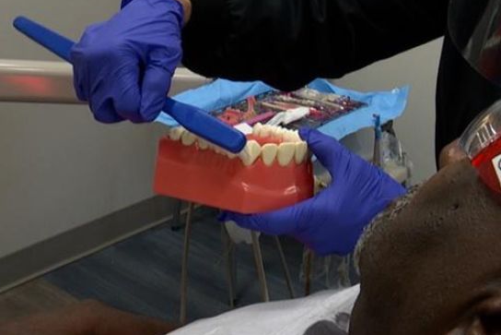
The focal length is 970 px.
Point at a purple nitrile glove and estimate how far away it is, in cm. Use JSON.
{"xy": [332, 203], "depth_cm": 108.8}
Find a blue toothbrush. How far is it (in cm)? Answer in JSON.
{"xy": [171, 106], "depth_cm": 103.2}
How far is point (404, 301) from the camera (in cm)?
69.3
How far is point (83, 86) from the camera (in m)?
1.059
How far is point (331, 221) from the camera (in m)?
1.094
